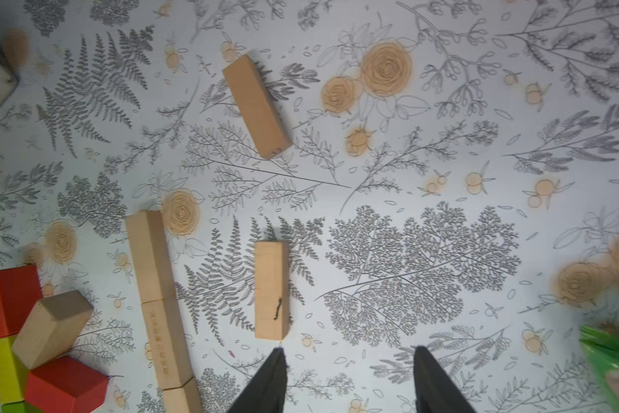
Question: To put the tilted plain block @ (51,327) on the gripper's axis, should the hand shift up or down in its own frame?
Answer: down

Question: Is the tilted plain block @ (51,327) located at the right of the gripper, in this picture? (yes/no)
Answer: no

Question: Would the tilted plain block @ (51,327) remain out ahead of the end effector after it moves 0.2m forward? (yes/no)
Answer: no

